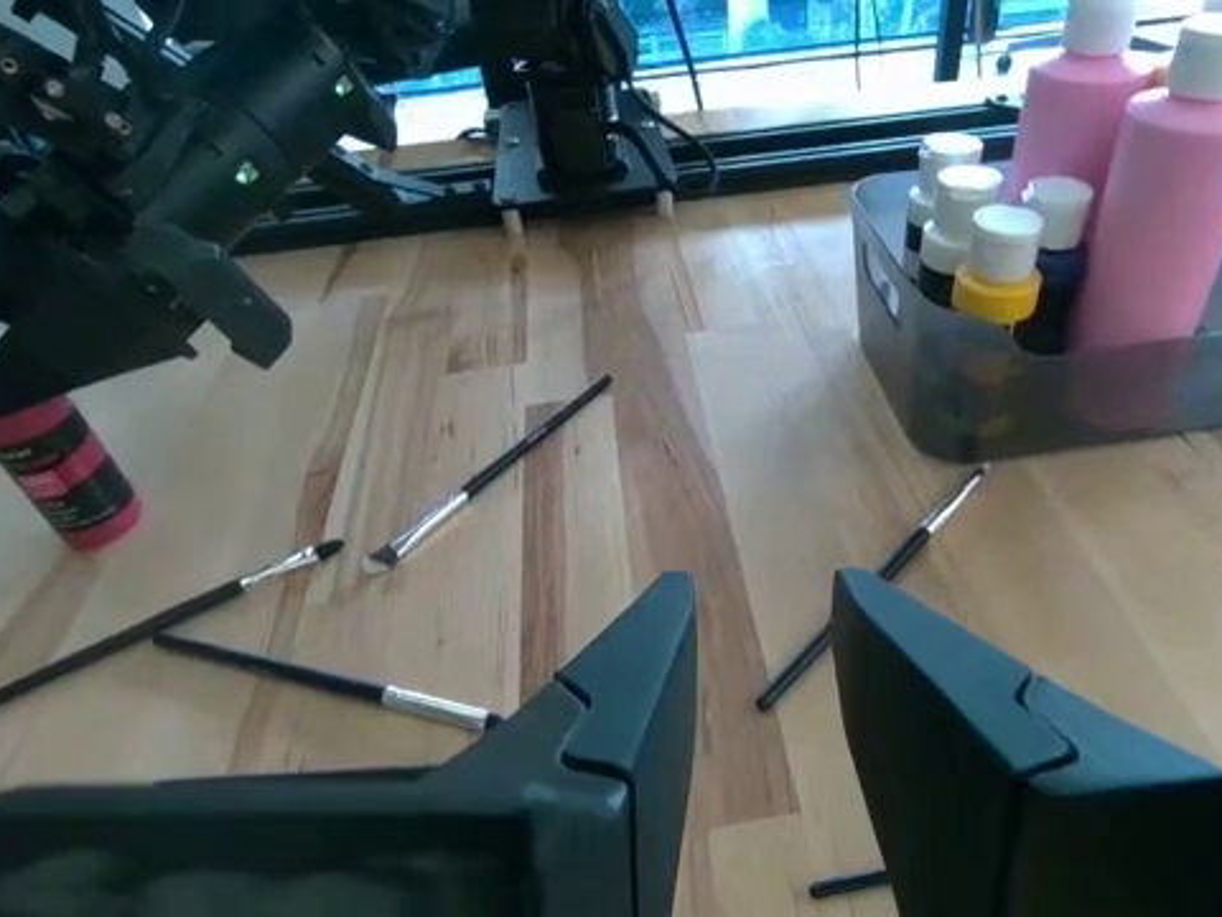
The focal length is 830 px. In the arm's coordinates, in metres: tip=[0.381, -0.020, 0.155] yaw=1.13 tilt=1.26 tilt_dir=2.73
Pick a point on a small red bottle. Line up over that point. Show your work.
Small red bottle: pixel (47, 447)
Where the gripper would land: below the image
Gap right in the image ≈ -0.284 m
Gap up in the image ≈ 0.188 m
Image right, in the arm's axes = (cos(yaw), sin(yaw)) = (cos(1.13), sin(1.13)) = (0.427, 0.904)
Image up, in the arm's axes = (-sin(yaw), cos(yaw)) = (-0.904, 0.427)
Move = gap right × image right + gap up × image up = -0.284 × (0.427, 0.904) + 0.188 × (-0.904, 0.427) = (-0.291, -0.176) m
Goal = tip + move = (0.381, -0.020) + (-0.291, -0.176) = (0.090, -0.196) m
Length of the move = √((-0.291)² + (-0.176)²) = 0.340 m
Lined up already (within 0.02 m)? 0.340 ≥ 0.02, so no
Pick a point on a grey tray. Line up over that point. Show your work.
Grey tray: pixel (991, 403)
Where the gripper would land: below the image
Gap right in the image ≈ 0.100 m
Gap up in the image ≈ 0.208 m
Image right, in the arm's axes = (cos(yaw), sin(yaw)) = (cos(1.13), sin(1.13)) = (0.427, 0.904)
Image up, in the arm's axes = (-sin(yaw), cos(yaw)) = (-0.904, 0.427)
Move = gap right × image right + gap up × image up = 0.100 × (0.427, 0.904) + 0.208 × (-0.904, 0.427) = (-0.145, 0.179) m
Goal = tip + move = (0.381, -0.020) + (-0.145, 0.179) = (0.236, 0.159) m
Length of the move = √((-0.145)² + 0.179²) = 0.230 m
Lined up already (within 0.02 m)? 0.230 ≥ 0.02, so no
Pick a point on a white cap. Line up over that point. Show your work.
White cap: pixel (1057, 194)
Where the gripper would land: below the image
Gap right in the image ≈ 0.131 m
Gap up in the image ≈ 0.253 m
Image right, in the arm's axes = (cos(yaw), sin(yaw)) = (cos(1.13), sin(1.13)) = (0.427, 0.904)
Image up, in the arm's axes = (-sin(yaw), cos(yaw)) = (-0.904, 0.427)
Move = gap right × image right + gap up × image up = 0.131 × (0.427, 0.904) + 0.253 × (-0.904, 0.427) = (-0.173, 0.226) m
Goal = tip + move = (0.381, -0.020) + (-0.173, 0.226) = (0.208, 0.206) m
Length of the move = √((-0.173)² + 0.226²) = 0.285 m
Lined up already (within 0.02 m)? 0.285 ≥ 0.02, so no
